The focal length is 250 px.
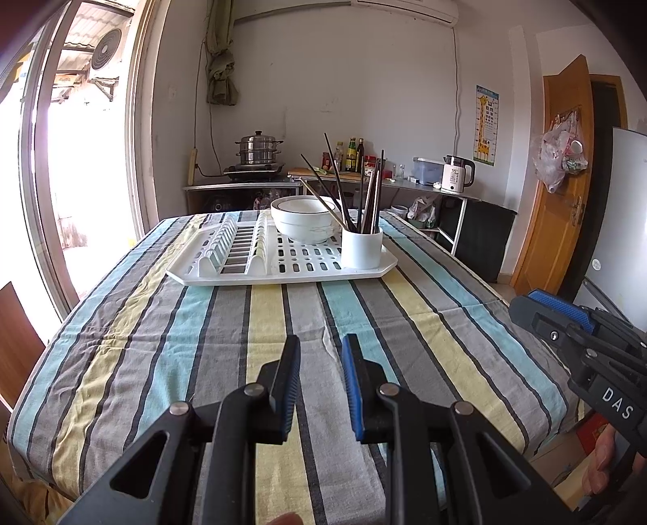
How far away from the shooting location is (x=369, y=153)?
63.61 inches

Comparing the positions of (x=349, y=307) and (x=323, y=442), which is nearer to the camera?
(x=323, y=442)

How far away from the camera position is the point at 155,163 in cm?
97.4

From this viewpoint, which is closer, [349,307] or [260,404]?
[260,404]

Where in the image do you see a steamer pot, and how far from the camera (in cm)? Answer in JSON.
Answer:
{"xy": [259, 148], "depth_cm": 134.4}

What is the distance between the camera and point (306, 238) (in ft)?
1.550

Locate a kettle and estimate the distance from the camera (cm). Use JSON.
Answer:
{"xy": [457, 174], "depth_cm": 123.8}

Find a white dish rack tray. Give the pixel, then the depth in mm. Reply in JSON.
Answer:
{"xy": [202, 278], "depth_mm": 346}

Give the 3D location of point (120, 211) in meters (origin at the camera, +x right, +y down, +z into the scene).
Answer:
(-1.126, -0.376, 1.034)

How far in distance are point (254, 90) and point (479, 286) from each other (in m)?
1.875

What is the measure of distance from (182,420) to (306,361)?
0.194m

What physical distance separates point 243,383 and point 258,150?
4.807 ft

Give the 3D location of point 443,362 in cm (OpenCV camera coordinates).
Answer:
(14.0, 9.6, 24.5)

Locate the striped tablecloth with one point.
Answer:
(283, 343)

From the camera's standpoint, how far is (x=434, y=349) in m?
0.263

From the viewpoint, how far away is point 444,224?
168.7 cm

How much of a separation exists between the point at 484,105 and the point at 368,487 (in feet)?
7.721

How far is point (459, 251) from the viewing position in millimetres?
1763

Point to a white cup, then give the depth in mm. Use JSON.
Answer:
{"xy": [362, 248], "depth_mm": 385}

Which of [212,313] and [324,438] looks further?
[212,313]

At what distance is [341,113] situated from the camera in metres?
1.488

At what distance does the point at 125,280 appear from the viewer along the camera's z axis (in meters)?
0.353
